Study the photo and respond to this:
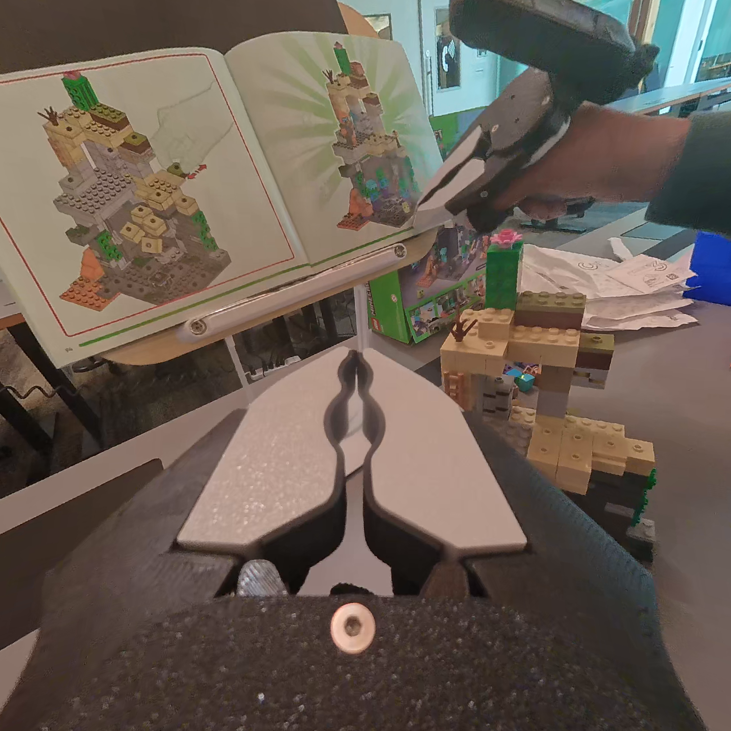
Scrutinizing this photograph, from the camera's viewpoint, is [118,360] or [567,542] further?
[118,360]

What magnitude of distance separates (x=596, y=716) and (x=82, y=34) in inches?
15.63

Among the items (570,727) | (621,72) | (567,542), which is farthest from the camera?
(621,72)

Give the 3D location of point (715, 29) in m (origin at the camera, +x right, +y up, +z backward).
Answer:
(4.222, 4.034, -4.617)

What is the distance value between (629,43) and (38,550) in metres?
0.594

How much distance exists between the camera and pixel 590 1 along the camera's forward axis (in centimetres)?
450.5

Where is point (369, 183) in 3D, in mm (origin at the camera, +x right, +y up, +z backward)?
(3, 155, -318)

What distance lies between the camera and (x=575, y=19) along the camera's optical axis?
219 millimetres

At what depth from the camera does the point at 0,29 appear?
0.231 meters

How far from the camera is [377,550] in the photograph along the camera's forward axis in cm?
7.4

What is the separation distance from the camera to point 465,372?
0.198m

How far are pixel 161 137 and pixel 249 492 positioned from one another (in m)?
0.292

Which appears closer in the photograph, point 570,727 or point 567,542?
point 570,727

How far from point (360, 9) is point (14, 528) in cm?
564.3

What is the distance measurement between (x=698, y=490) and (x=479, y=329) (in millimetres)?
244

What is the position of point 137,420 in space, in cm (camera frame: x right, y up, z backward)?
(-109.7, -27.4, -171.8)

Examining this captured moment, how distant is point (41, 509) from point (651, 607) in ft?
1.742

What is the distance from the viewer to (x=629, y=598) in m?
0.056

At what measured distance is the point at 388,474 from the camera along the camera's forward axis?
0.076 meters

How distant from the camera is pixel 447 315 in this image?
54.9 cm

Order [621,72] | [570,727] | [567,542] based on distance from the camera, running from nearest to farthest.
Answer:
[570,727], [567,542], [621,72]

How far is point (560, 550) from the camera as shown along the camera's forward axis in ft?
0.206

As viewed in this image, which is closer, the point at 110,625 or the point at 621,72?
the point at 110,625
